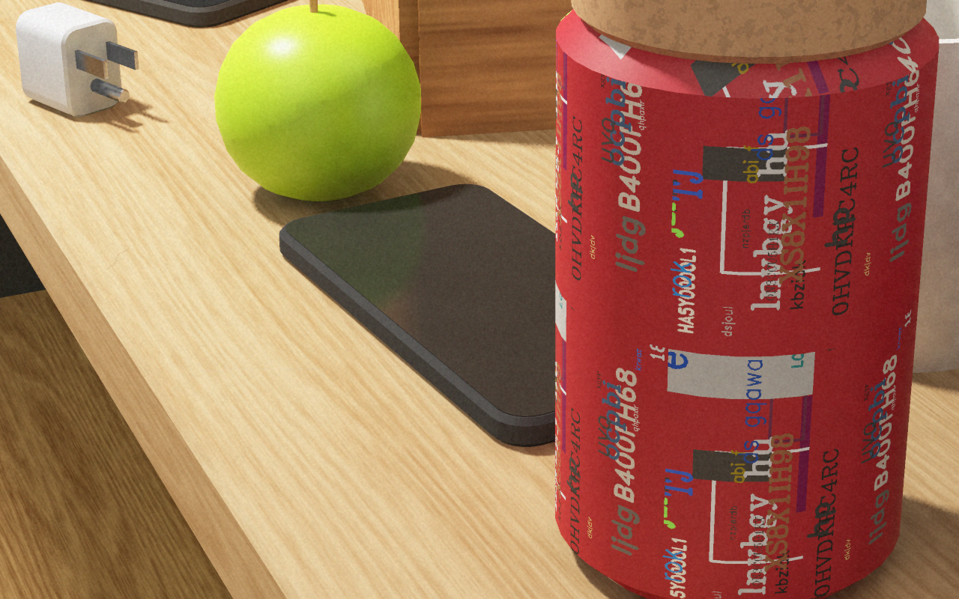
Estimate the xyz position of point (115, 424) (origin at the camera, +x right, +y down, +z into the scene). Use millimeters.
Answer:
(-355, 122, 2092)

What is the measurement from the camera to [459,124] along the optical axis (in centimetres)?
71.3

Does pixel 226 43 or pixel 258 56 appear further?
pixel 226 43

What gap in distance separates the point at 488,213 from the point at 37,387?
5.252 ft

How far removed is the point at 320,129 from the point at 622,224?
0.739 feet

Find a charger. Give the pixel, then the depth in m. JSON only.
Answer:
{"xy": [72, 59], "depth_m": 0.725}

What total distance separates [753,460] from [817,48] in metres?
0.086

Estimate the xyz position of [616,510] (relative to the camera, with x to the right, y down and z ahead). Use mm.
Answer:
(29, 44, 449)

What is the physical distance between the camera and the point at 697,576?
445 millimetres

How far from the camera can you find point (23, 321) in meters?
2.305

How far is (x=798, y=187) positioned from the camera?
16.02 inches

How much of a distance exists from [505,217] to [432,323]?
7.3 centimetres

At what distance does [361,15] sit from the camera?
65.2cm

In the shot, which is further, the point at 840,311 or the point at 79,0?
the point at 79,0

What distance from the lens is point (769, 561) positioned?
442 mm

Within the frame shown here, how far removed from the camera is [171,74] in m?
0.775

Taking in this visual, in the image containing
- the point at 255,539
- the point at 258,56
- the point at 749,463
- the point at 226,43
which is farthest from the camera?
the point at 226,43

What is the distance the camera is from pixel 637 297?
1.393ft
